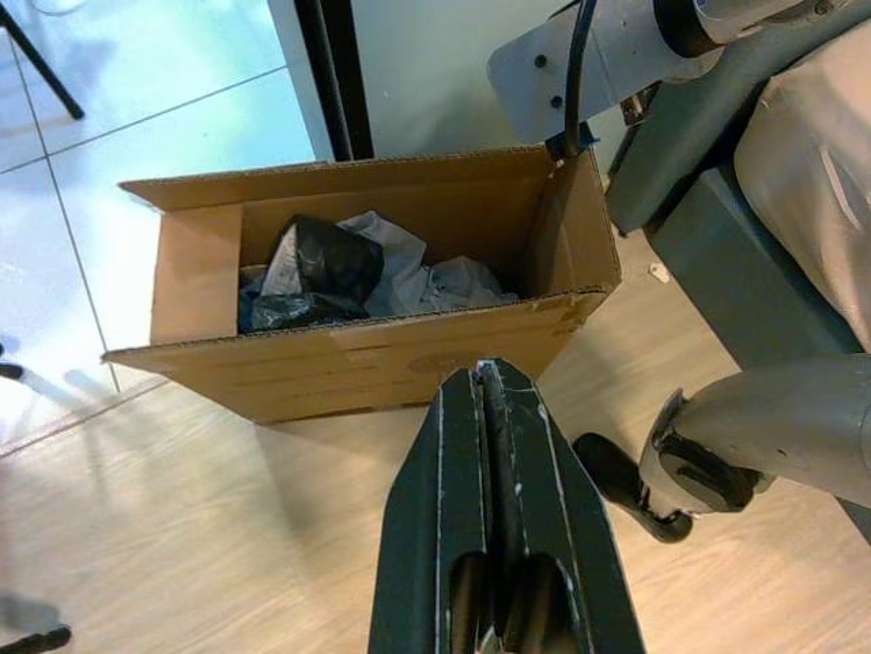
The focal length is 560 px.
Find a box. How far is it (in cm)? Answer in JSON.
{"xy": [534, 255], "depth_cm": 66.4}
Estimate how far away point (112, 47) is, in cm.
100.6
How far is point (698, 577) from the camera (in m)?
0.719
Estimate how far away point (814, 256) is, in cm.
59.4
